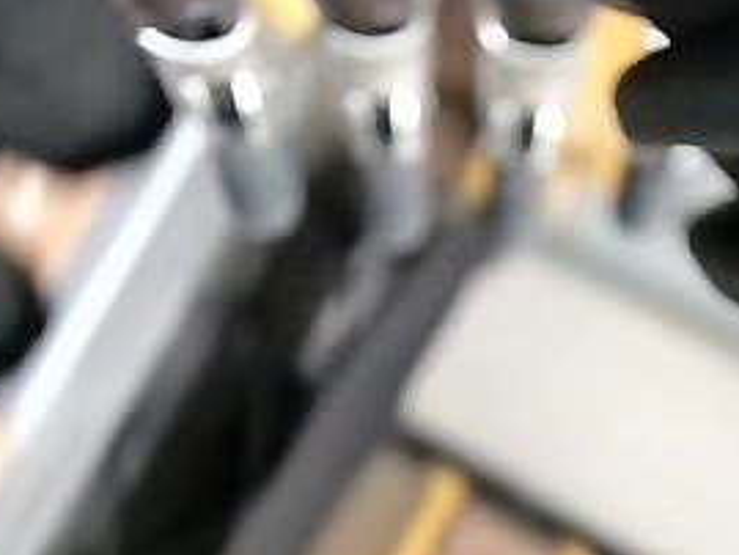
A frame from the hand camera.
Input: Which is farther out, the surface at 498,83 or the surface at 666,26?
Output: surface at 498,83
Input: Which is farther out, the surface at 627,210 or the surface at 701,256?
Output: surface at 627,210
Input: Which is farther out, the surface at 679,6 or the surface at 553,86?
Output: surface at 553,86
Input: Distance, the surface at 553,86 to the surface at 679,6? Measure in inches. Round it. Digits only.
Output: 3
Input: How far do you reckon the surface at 627,210 is from the surface at 666,26? Measure in inches. Round it. Digits only.
Output: 6
